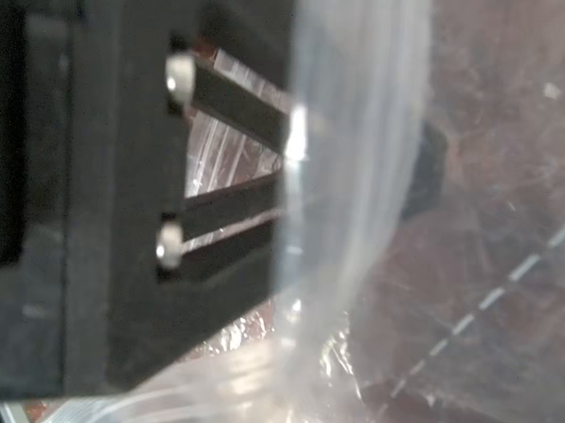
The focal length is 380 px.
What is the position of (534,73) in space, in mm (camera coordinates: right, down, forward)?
(91, -47, 161)

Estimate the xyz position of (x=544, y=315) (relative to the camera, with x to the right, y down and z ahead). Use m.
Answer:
(0.087, 0.034, 0.147)

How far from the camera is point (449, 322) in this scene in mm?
155

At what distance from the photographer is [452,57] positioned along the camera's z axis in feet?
0.564

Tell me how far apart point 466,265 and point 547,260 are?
0.024 meters

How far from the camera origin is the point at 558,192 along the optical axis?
0.499 feet

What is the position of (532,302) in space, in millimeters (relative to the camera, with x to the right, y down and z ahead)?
(84, 30, 148)

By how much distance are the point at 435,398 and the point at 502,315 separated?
3.7 centimetres

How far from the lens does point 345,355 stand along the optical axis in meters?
0.164

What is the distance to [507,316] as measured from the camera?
0.491ft

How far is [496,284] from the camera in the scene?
153 mm

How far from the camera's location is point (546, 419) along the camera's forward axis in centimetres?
14.1

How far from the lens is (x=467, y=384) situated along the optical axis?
5.88 inches

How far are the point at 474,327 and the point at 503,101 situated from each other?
0.263 ft

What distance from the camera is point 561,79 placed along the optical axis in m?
0.158
